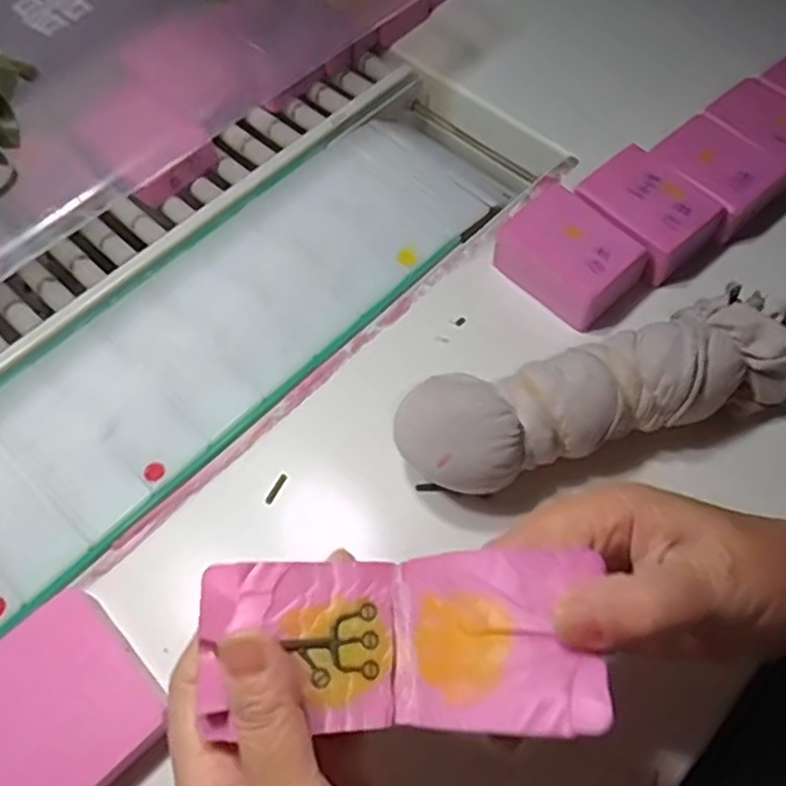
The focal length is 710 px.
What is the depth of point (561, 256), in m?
0.39
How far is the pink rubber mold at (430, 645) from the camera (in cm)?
23.2
